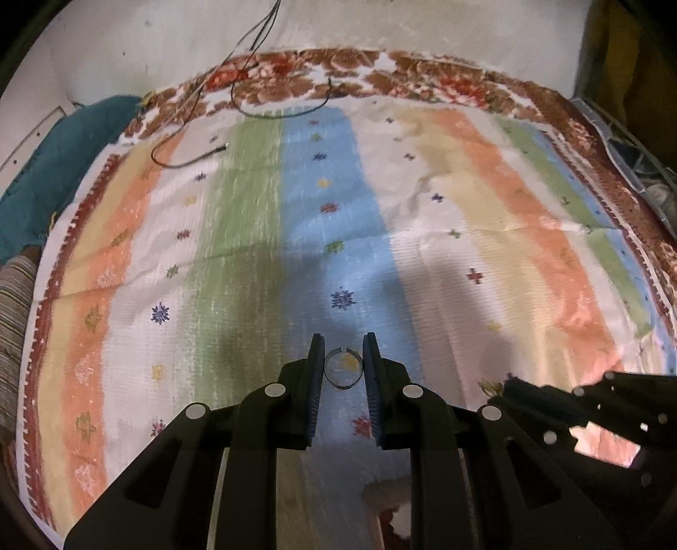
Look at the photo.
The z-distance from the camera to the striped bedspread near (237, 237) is 27.8 cm.
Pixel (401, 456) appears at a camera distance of 17.0 cm.
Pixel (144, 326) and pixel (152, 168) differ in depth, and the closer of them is pixel (144, 326).
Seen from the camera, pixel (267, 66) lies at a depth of 55.4 cm.
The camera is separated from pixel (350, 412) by 19.0 cm.
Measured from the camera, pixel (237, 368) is 20.2 cm away.
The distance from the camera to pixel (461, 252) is 26.9 cm.
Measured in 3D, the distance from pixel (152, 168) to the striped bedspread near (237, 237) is 29.4 cm.
